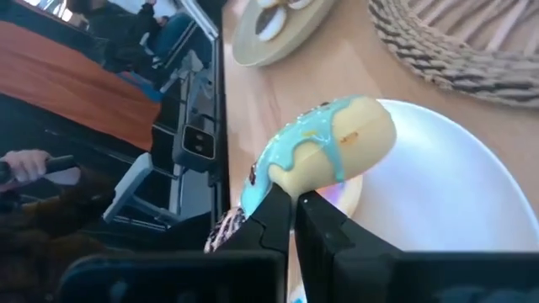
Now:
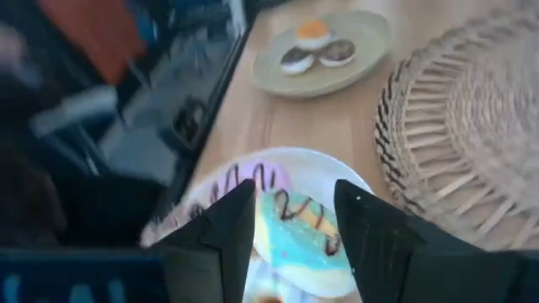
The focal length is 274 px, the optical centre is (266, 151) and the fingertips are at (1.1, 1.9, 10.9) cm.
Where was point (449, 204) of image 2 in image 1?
[510, 50]
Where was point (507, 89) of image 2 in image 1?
out of view
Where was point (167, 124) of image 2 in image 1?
[180, 148]
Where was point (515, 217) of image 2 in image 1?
out of view
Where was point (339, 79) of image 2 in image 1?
[315, 10]
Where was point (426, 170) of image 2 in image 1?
[459, 34]
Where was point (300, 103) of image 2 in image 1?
[292, 58]
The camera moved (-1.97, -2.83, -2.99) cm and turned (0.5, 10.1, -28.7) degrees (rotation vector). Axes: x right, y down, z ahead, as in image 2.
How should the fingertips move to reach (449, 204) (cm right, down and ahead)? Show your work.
Match in image 1: (510, 50)
Lens distortion: small
Corrected for the turn = (510, 50) rotated by (-0.5, -10.1, 28.7) degrees = (450, 167)
Disparity in y = 167 - 204 = -37 px
Pixels from centre = 167 - 151 = 16 px
Depth = (focal length × move down - pixels from centre × move ahead) / disparity = (274 × (-2.83) - 16 × (-2.99)) / (-37) = (-775.42 - (-47.84)) / (-37) = -727.58 / (-37) = 19.7 cm
Right of the camera ≈ 13.4 cm
Down from the camera ≈ 3.8 cm
Offset = (right, down, depth) - fingertips = (13.4, 3.8, 19.7) - (1.1, 1.9, 10.9) = (12.3, 1.9, 8.8) cm
Between the fingers? no
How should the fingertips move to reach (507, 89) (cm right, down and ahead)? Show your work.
Match in image 1: out of view, so can't triangulate
Depth by eye ≈ 24.3 cm
Right of the camera ≈ 21.7 cm
Down from the camera ≈ -5.6 cm
Offset = (right, down, depth) - fingertips = (21.7, -5.6, 24.3) - (1.1, 1.9, 10.9) = (20.6, -7.5, 13.4) cm
Between the fingers? no
